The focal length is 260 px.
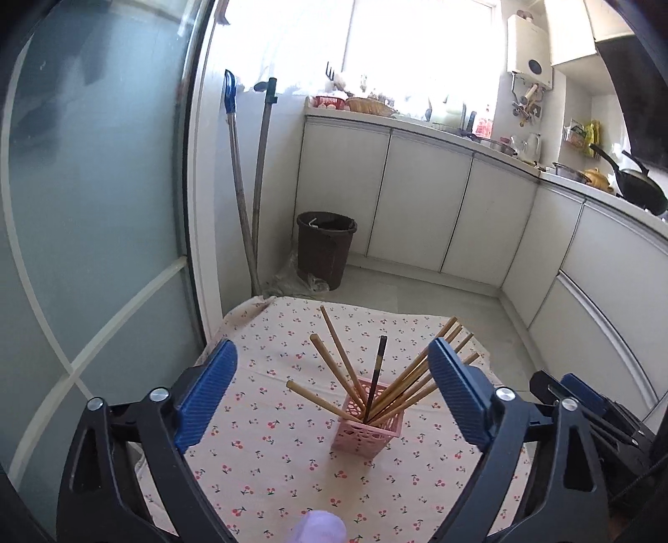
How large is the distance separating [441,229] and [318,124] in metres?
0.78

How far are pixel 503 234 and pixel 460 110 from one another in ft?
2.62

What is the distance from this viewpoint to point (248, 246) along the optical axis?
60.2cm

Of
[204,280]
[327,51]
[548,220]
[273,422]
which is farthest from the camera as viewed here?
[327,51]

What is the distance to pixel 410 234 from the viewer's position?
1.23m

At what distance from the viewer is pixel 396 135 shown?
3.368 feet

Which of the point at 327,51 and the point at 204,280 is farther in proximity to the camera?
the point at 327,51

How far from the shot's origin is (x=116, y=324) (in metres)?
0.22

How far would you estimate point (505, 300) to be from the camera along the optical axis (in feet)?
3.98

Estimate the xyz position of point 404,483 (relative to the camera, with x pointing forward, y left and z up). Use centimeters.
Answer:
(26.8, -10.2, -30.4)

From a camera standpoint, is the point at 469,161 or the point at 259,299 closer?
the point at 259,299

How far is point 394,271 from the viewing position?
1353 mm

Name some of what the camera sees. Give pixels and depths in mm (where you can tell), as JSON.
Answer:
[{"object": "pink perforated holder", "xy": [368, 430], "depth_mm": 269}, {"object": "glass door", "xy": [92, 209]}, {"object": "cherry-print tablecloth", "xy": [259, 443], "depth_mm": 304}, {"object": "dark waste bin", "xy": [326, 249], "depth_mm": 1038}]

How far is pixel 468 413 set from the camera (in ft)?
0.22

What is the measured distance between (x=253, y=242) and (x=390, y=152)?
29.97 inches

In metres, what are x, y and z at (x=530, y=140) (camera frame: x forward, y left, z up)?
(1.177, -1.321, 0.884)

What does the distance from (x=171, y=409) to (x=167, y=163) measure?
0.34 m

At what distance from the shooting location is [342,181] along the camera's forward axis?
1170 millimetres
